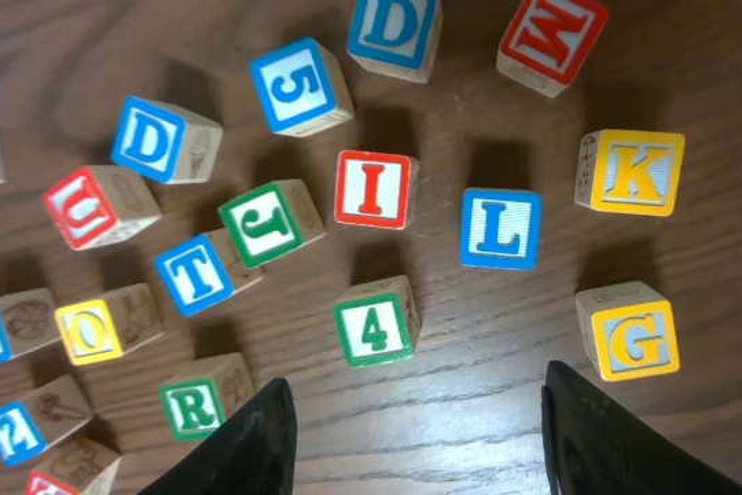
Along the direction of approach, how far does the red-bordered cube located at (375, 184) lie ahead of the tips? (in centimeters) Approx. 10.2cm.
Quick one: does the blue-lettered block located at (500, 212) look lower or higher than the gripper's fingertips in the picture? Higher.
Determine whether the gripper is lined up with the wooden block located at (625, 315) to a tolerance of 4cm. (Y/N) N.
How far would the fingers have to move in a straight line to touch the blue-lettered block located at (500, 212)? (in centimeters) Approx. 10.0cm.
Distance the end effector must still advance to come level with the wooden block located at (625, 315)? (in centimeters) Approx. 7.5cm.
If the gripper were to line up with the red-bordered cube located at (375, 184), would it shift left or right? Left.
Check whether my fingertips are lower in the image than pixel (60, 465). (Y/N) N.
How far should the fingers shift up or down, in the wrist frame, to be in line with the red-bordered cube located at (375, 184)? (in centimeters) 1.9cm up.
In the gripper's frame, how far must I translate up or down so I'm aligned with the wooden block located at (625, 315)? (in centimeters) 2.6cm down.
